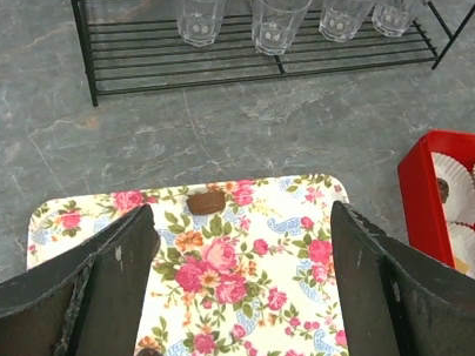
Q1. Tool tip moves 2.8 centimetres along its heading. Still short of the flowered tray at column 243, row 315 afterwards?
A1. yes

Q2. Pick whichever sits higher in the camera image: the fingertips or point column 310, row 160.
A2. point column 310, row 160

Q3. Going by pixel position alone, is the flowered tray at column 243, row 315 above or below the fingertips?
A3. below

